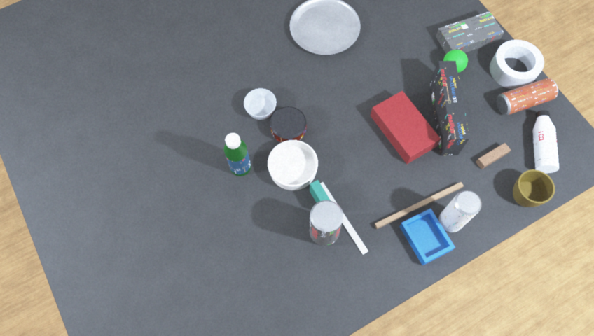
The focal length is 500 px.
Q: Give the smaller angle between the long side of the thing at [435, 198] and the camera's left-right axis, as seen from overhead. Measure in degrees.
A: 26
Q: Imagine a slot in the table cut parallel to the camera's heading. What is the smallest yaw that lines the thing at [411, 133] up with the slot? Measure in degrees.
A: 30
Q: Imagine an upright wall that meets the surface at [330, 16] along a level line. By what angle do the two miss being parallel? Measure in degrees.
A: 90
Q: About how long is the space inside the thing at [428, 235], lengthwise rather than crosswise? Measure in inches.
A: 3.2
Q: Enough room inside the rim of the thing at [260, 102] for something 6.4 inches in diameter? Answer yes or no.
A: no
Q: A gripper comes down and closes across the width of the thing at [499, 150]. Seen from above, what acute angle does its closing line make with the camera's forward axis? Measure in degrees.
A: 31
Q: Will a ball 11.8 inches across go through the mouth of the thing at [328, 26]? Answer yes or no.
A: no
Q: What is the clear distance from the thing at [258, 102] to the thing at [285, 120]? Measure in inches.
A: 0.2
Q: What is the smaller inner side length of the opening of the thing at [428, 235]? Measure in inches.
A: 2.3
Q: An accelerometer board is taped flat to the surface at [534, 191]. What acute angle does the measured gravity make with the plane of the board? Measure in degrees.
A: 90
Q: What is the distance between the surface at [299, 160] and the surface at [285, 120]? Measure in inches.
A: 4.0
